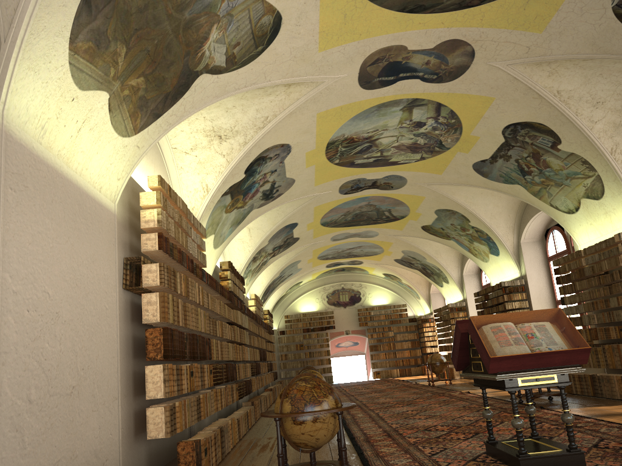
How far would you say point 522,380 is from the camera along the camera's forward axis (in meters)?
6.76

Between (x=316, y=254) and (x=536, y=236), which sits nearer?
(x=536, y=236)

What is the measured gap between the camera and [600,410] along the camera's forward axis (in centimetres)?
1135

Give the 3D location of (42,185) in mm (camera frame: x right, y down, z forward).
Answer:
(-2910, -628, 5844)

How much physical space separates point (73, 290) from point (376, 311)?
31699 mm

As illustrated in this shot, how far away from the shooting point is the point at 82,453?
6.22 meters

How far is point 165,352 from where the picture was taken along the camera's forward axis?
321 inches

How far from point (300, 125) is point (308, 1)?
4410mm

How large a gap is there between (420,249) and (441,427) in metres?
17.3

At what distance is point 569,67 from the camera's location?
11193 millimetres

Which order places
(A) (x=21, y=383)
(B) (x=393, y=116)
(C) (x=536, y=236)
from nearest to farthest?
(A) (x=21, y=383) → (B) (x=393, y=116) → (C) (x=536, y=236)

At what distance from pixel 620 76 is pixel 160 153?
32.5ft

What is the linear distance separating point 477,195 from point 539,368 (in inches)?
532

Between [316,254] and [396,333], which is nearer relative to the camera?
[316,254]

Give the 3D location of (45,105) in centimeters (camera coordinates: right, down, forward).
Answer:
(-286, -149, 580)

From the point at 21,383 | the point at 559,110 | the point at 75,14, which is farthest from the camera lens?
the point at 559,110

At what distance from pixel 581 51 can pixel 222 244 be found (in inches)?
403

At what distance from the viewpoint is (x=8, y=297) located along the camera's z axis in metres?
4.95

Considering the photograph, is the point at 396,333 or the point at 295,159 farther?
the point at 396,333

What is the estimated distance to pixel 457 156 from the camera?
1623 centimetres

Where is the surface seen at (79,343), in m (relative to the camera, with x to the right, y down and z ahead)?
(-2.75, 1.19, 6.42)

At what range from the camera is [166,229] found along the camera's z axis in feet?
29.1

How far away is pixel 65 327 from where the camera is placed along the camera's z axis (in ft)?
20.0
